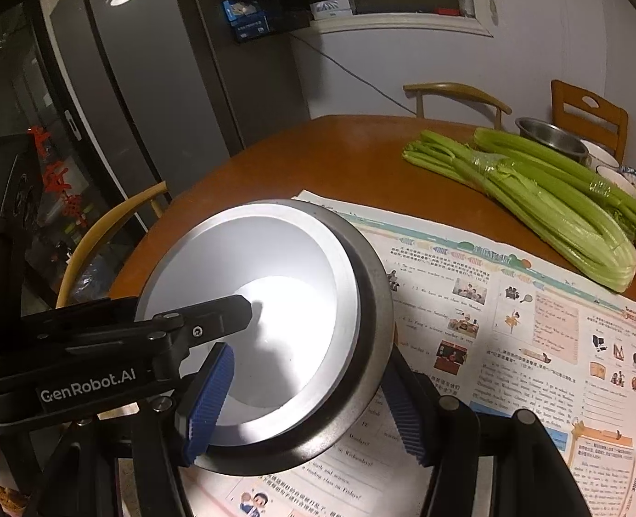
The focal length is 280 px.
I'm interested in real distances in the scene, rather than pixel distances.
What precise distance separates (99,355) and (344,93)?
4.722 ft

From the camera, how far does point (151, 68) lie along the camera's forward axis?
0.671 meters

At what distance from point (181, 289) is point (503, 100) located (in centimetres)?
140.9

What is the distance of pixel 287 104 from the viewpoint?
3.774 ft

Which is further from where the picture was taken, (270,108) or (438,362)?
(270,108)

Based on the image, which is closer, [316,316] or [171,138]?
[316,316]

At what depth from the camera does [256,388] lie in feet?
0.429

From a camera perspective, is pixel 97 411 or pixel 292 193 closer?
pixel 97 411

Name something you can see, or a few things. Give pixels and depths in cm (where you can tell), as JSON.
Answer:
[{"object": "printed newspaper sheets", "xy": [516, 320], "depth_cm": 21.0}, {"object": "steel basin", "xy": [550, 134]}]

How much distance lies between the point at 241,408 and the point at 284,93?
1281 millimetres

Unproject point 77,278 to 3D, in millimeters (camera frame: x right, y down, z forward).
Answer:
(-598, 40, 511)

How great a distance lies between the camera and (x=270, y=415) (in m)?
0.082

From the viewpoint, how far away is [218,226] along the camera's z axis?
13.4 centimetres

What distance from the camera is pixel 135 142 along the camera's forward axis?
0.980 m

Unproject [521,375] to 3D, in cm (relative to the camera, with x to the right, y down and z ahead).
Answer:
(17.1, 9.4, 17.4)

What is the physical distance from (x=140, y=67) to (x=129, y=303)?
1.019 meters

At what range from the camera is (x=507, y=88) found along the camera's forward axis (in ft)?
2.846

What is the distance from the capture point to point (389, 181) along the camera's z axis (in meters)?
0.400
